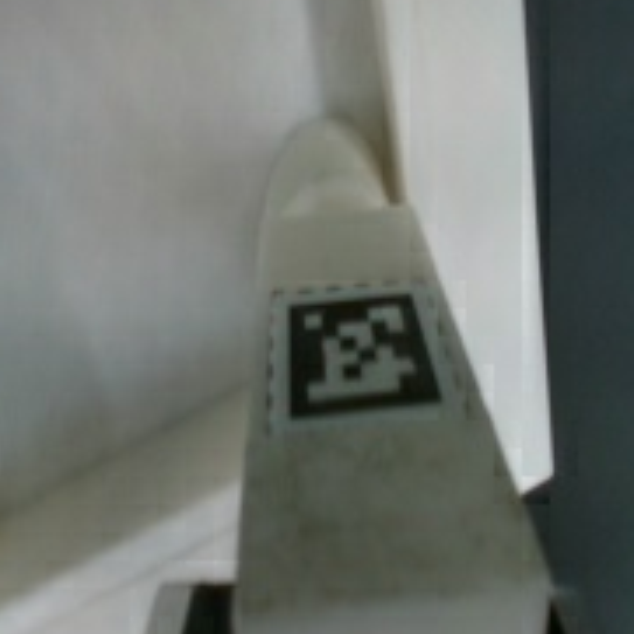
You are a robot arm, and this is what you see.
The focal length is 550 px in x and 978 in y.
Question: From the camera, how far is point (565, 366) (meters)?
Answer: 0.166 m

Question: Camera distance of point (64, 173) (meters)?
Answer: 0.140 m

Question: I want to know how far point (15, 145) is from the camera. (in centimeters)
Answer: 13.7 cm

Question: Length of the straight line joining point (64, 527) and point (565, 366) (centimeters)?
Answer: 14.5 cm

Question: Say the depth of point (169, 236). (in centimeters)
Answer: 14.5 cm

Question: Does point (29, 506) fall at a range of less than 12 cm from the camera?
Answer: no

